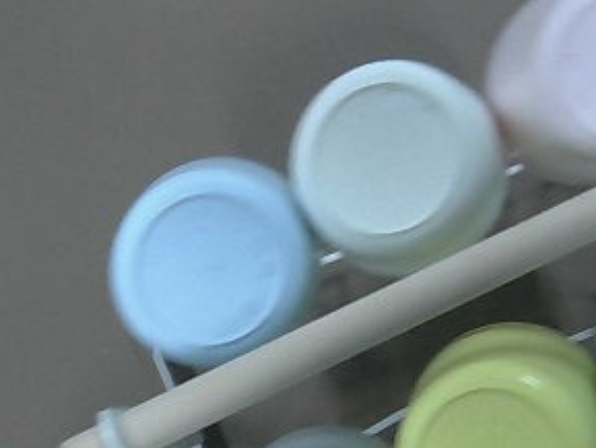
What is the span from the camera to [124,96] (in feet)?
1.330

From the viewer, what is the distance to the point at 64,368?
39.6 centimetres

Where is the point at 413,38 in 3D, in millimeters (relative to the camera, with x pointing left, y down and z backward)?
(-47, -75, -398)

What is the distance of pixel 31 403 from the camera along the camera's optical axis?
0.396 m

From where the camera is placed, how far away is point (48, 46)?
1.348 feet

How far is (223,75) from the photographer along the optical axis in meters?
0.403

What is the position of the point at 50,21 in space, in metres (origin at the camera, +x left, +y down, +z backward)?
(0.103, -0.083, -0.412)

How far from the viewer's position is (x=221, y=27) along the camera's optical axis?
405 mm

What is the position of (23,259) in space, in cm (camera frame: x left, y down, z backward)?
(11.4, 1.5, -40.2)

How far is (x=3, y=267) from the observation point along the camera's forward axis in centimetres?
40.2

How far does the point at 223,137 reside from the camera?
39.9cm

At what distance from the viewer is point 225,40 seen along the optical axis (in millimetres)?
404
